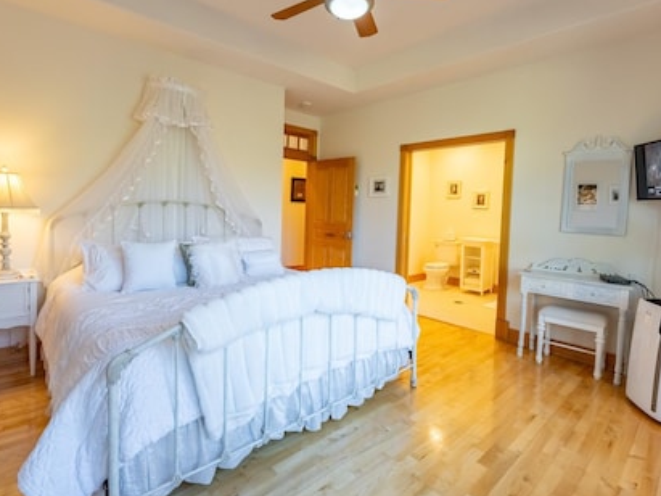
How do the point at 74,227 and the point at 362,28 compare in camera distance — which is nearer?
the point at 362,28

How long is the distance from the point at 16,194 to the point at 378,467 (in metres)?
3.00

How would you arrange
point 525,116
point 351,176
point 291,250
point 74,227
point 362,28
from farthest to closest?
1. point 291,250
2. point 351,176
3. point 525,116
4. point 74,227
5. point 362,28

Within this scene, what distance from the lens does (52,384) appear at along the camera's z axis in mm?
2131

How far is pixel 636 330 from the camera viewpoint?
2870 millimetres

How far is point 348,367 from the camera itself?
99.7 inches

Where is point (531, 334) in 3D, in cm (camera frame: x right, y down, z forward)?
(192, 81, 382)

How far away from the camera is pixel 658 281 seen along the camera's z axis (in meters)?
3.18

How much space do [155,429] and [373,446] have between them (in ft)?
3.99

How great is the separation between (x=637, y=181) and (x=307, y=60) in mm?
3211

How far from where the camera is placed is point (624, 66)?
126 inches

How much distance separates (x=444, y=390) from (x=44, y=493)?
241 cm

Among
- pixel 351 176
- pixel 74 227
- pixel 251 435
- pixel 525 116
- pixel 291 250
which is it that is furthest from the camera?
pixel 291 250

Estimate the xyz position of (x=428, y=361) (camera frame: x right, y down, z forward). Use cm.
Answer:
(85, 98, 350)

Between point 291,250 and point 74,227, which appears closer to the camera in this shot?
point 74,227

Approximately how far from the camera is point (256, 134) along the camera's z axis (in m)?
4.33

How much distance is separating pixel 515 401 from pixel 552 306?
119cm

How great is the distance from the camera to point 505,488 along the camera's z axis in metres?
1.97

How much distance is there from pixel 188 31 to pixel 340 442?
326cm

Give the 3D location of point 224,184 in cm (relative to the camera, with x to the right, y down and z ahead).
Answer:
(-106, -64, 384)

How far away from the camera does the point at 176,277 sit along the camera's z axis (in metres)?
3.11

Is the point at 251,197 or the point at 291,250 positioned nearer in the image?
the point at 251,197

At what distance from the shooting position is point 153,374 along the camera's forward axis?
1610 mm
